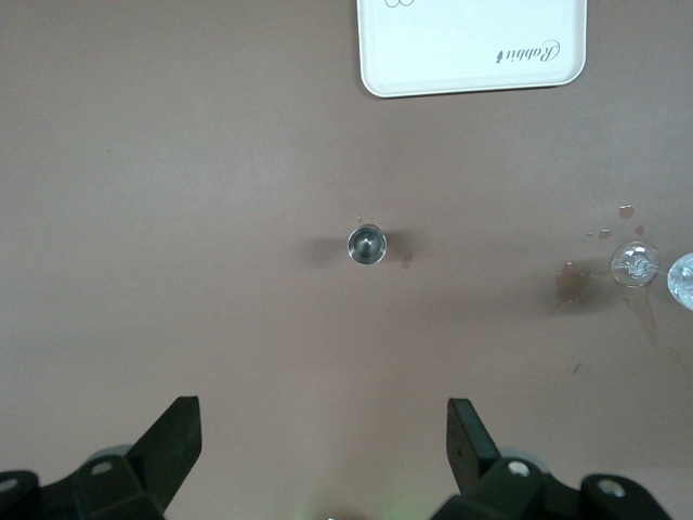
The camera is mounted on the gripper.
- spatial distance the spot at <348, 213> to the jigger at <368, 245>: 57 mm
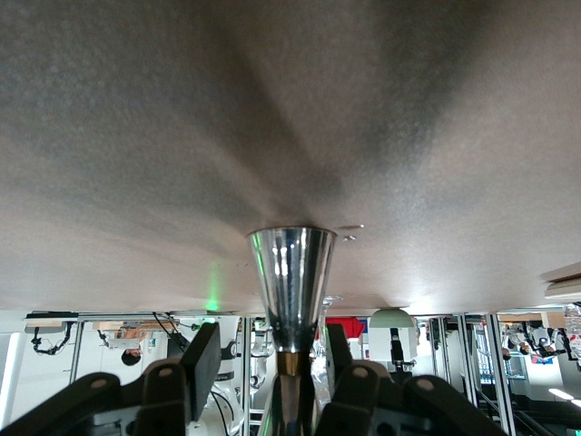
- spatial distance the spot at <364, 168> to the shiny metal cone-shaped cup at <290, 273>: 69 mm
